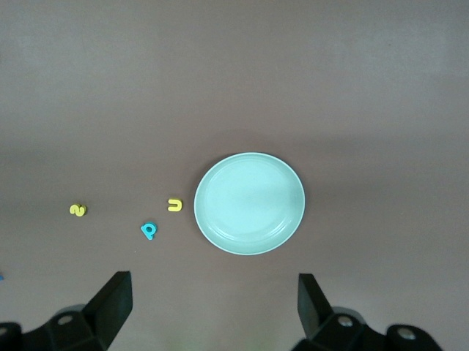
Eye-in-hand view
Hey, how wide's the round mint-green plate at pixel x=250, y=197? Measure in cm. 19.6
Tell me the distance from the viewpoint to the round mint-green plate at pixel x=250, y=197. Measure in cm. 52.3
